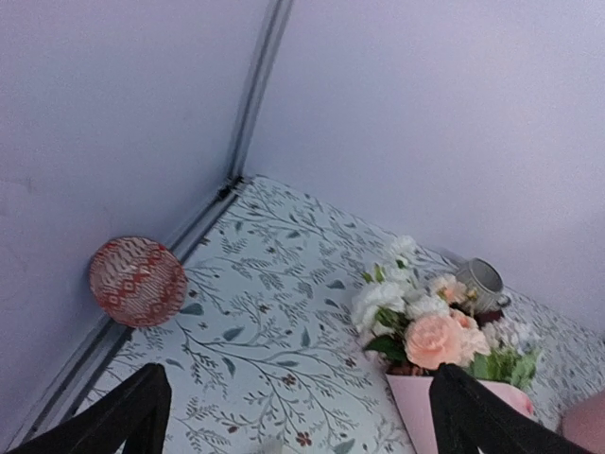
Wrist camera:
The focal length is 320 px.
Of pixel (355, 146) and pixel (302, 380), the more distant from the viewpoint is pixel (355, 146).
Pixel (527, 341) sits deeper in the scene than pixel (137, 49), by 114 mm.
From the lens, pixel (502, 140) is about 489 mm away.
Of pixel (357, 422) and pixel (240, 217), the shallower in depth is pixel (357, 422).
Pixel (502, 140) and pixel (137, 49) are 572 mm apart.
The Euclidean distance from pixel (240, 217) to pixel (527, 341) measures 502 mm.
